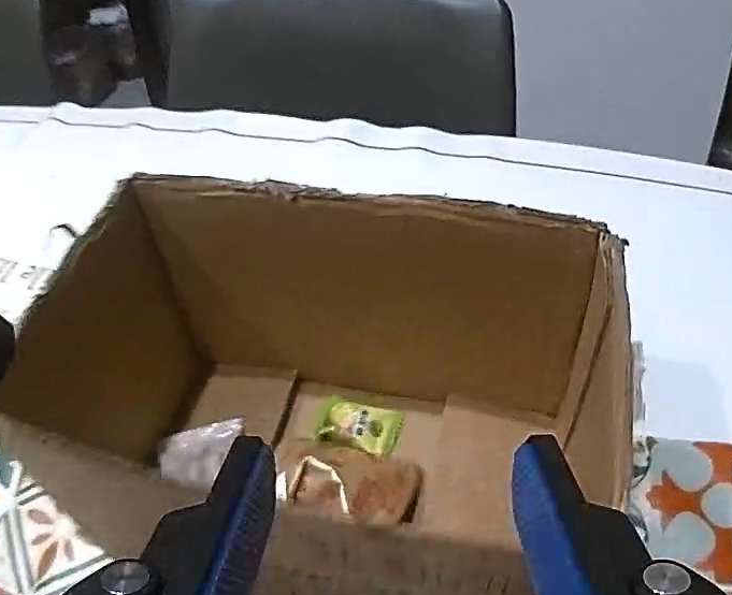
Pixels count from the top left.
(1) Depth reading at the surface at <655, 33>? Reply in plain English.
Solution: Looking through the camera, the surface at <655, 33> is about 116.8 cm away.
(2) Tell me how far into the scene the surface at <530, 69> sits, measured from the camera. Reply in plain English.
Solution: Along the camera's viewing axis, the surface at <530, 69> is 131.5 cm out.
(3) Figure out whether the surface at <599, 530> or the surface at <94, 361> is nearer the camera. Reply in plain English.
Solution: Of the surface at <94, 361> and the surface at <599, 530>, the camera is closer to the surface at <599, 530>.
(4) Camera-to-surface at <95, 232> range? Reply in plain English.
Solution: From where the picture was taken, the surface at <95, 232> is about 29.1 cm away.
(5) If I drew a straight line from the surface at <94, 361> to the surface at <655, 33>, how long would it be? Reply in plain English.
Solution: The 3D distance between the surface at <94, 361> and the surface at <655, 33> comes to 125.3 cm.
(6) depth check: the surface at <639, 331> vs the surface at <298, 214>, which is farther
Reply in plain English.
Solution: Comparing the surface at <639, 331> with the surface at <298, 214>, the object at greater depth is the surface at <639, 331>.
